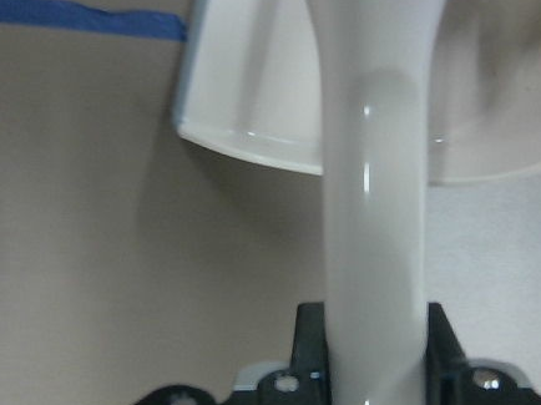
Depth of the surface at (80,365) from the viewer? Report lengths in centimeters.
That's 23.1 centimeters.
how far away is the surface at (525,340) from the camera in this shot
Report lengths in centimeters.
I'd say 30.6 centimeters.
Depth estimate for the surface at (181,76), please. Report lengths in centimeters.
Roughly 22.5 centimeters from the viewpoint.
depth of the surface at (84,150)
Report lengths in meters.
Its depth is about 0.219 meters.
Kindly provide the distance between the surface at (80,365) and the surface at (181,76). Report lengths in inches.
My estimate is 4.6 inches.
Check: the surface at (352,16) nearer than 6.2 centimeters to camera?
no
